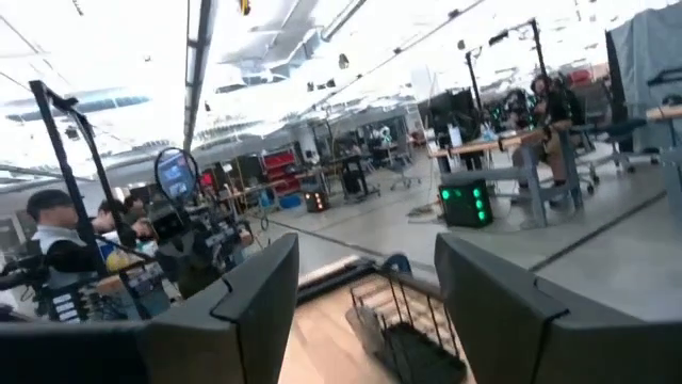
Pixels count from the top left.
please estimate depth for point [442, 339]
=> 0.490 meters
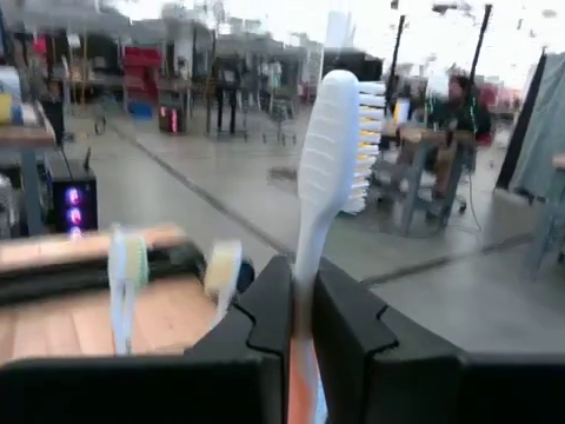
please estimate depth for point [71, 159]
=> 2.396 meters
